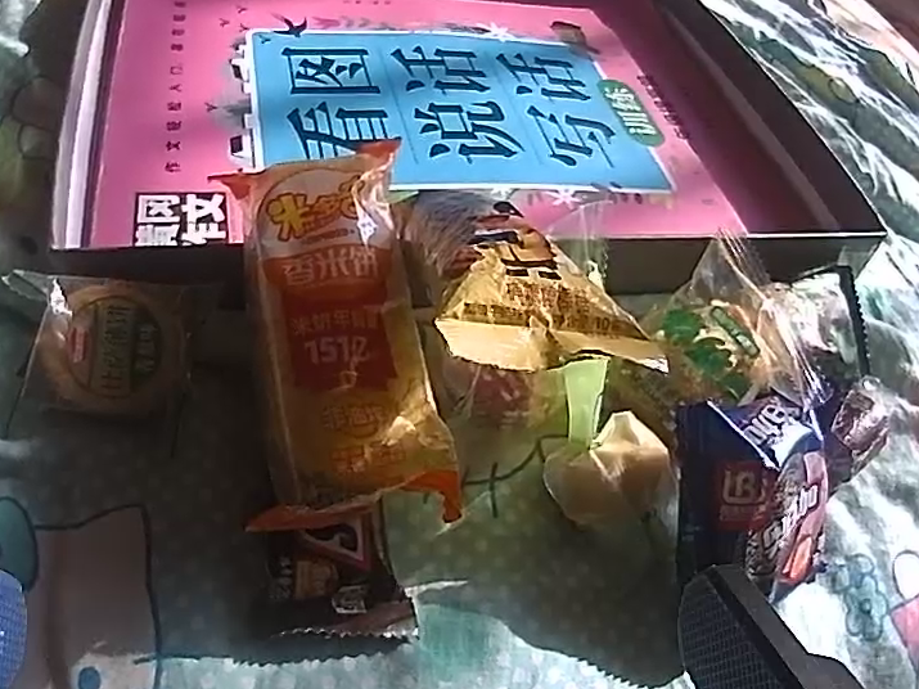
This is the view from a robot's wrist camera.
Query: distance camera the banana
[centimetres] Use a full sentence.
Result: I don't see a banana.
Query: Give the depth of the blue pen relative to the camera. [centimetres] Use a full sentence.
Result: This image doesn't seem to have a blue pen in it.
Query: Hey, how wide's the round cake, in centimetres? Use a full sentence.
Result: The estimated width of the round cake is 4.0 centimeters.
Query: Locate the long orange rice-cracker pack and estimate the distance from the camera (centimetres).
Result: <339, 338>, 17.8 centimeters
